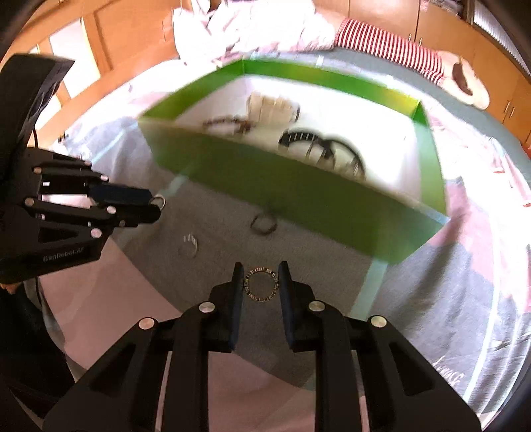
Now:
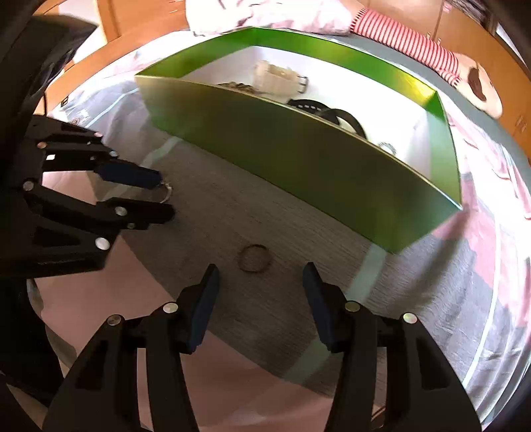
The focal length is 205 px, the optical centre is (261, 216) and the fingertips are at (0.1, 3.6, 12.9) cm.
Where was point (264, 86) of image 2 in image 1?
[258, 118]
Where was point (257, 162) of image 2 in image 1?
[260, 198]
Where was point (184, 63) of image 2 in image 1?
[178, 103]
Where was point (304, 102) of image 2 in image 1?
[298, 131]
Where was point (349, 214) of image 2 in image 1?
[349, 237]
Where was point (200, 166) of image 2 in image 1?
[207, 204]
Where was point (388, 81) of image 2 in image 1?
[375, 98]
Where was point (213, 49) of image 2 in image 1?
[205, 85]
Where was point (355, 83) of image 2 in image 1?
[346, 103]
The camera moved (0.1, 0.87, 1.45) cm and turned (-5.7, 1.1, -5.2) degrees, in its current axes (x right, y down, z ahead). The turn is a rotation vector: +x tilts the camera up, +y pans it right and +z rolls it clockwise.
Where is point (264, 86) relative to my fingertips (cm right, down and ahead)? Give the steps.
In image 1: (258, 118)
Lens distortion: too large to triangulate
Depth ≈ 20.2 cm
Right of the camera ≈ 0.3 cm
Down from the camera ≈ -14.9 cm
Offset = (right, down, depth) - fingertips = (0.3, -14.9, 20.2) - (0.1, 3.6, 12.9) = (0.2, -18.5, 7.3) cm
Is that point where the fingertips would close? no
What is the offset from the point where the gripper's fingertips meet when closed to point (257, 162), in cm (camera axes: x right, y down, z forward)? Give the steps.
In image 1: (260, 198)
Lens distortion: small
Corrected for the turn = (260, 198) rotated by (5.7, -1.1, 5.2) degrees = (259, 177)
Parallax in y = 177 - 162 = 15 px
Pixels from centre = 177 - 216 = -39 px
Depth = (focal length * move down - pixels from centre * move ahead) / parallax = (205 * 0.87 - (-39) * 1.45) / 15 = (178.35 - (-56.55)) / 15 = 234.9 / 15 = 15.7 cm
Right of the camera = (x - centre x) * depth / focal length = (257 - 261) * 15.7 / 205 = -0.3 cm
Down from the camera = (y - centre y) * depth / focal length = (162 - 216) * 15.7 / 205 = -4.1 cm
Offset = (right, down, depth) - fingertips = (-0.3, -4.1, 15.7) - (0.1, 3.6, 12.9) = (-0.4, -7.7, 2.8) cm
Is that point where the fingertips would close? no
